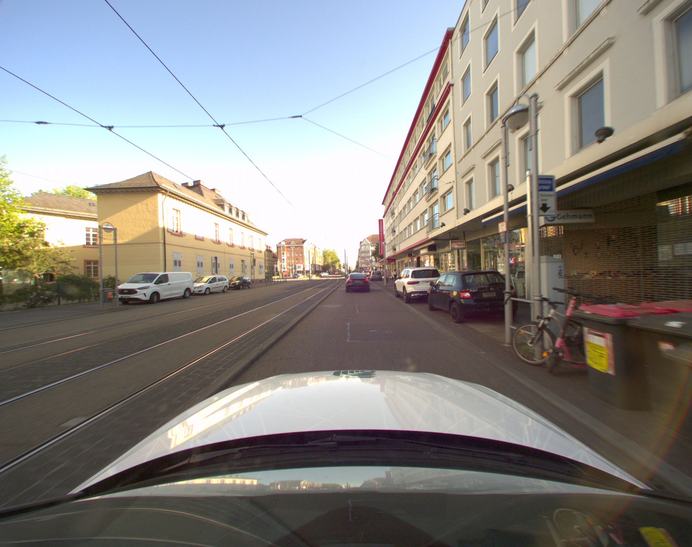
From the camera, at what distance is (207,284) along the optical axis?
21981 millimetres

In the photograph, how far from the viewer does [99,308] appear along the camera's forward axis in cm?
1372

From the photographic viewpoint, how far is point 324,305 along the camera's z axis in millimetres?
11964

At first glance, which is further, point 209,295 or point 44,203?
point 44,203

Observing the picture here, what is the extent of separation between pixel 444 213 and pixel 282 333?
51.3ft

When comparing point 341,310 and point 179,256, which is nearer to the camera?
point 341,310

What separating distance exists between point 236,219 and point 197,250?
30.9 ft

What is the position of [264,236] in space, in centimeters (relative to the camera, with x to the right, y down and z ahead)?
(-1585, -643, 4728)

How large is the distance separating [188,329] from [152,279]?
13.8 m

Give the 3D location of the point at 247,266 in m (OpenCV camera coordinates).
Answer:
(-15.88, -0.77, 39.88)

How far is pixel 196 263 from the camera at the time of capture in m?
27.2

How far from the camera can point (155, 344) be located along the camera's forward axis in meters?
5.52

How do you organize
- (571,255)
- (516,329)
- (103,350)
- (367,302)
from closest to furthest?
(516,329) < (103,350) < (571,255) < (367,302)

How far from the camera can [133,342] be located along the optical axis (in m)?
5.70

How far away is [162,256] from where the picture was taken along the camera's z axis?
22215mm

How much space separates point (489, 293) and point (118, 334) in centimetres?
962

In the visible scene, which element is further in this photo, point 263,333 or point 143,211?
point 143,211

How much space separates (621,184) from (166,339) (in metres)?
10.6

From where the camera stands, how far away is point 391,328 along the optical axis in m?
6.75

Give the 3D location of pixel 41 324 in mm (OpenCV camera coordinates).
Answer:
(-11581, 1951, 9698)

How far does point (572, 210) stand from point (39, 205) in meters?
46.1

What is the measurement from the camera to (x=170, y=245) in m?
23.3

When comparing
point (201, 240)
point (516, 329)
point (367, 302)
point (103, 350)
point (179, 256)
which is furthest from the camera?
point (201, 240)
